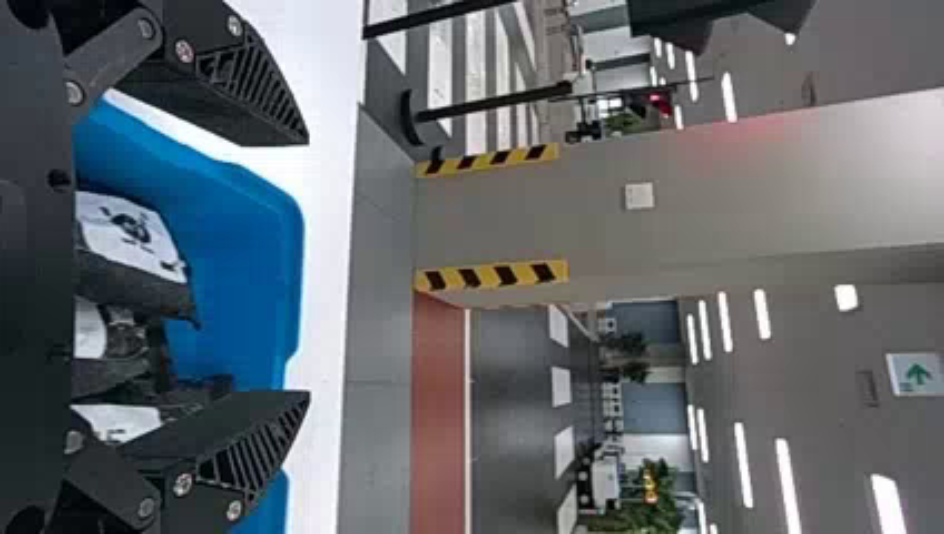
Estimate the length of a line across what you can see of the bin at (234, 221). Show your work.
Actual span ≈ 18.1 cm
Edges: (156, 132), (284, 376)
Span in the image = √((284 - 156)² + (376 - 132)²) = 276 px
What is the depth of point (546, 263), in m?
2.342
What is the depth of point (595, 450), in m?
10.904
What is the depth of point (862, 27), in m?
3.138
